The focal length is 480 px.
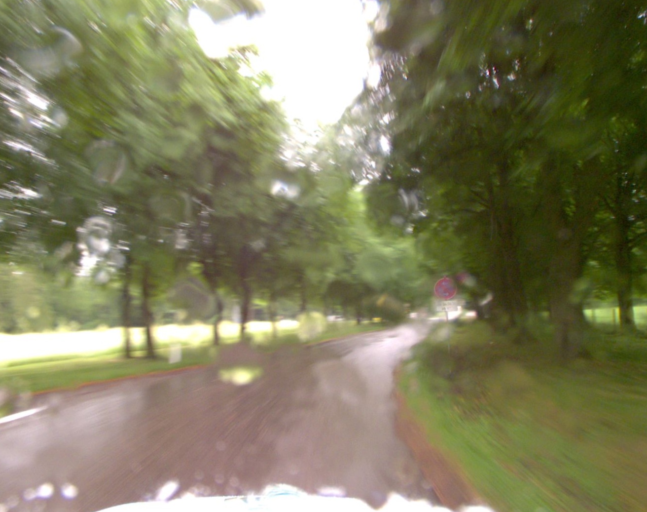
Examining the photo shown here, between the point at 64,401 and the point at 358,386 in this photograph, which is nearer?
the point at 64,401

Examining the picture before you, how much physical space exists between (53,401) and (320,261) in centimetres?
2800

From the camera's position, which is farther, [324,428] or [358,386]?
[358,386]

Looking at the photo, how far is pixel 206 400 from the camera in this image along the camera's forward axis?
7936mm

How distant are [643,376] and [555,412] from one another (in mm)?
4509

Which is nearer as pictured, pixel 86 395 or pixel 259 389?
pixel 86 395

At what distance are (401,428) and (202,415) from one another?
2.90 meters

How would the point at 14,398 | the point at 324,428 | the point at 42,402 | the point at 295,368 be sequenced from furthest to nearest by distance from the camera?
the point at 295,368, the point at 14,398, the point at 42,402, the point at 324,428

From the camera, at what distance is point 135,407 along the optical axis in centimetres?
718

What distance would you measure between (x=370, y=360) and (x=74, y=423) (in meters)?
10.6

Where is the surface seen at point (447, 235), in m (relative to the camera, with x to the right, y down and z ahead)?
(7.84, -1.19, 33.56)

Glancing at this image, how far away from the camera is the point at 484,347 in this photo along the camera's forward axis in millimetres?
21246

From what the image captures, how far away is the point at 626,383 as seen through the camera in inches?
402

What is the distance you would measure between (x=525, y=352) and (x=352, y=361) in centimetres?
627

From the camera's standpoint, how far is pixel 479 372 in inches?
528

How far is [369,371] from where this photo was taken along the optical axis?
495 inches

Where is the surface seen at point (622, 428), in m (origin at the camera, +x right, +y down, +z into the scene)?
(3.84, 2.26, 6.70)

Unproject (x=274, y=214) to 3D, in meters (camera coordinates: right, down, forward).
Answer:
(-2.47, -1.89, 22.67)

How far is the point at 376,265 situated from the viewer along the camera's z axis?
51533mm

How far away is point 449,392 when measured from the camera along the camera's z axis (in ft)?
36.4

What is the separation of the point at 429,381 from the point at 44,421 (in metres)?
8.44

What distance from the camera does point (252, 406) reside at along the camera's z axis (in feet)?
24.9

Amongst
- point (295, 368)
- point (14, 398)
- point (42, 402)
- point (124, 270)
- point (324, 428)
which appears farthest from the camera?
point (124, 270)
